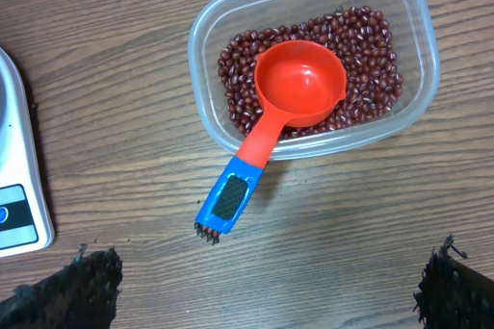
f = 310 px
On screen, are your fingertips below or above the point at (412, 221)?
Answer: below
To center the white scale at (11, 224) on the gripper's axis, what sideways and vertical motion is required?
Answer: 9.5in to the left / 4.1in down
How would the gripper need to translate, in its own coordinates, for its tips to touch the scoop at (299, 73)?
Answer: 0.7in to the right / 1.1in up / 6.9in forward
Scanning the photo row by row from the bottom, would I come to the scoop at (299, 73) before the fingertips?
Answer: no
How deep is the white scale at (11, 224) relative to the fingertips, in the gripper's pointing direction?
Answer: 6.1in
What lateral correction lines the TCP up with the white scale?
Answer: 9.5in to the left
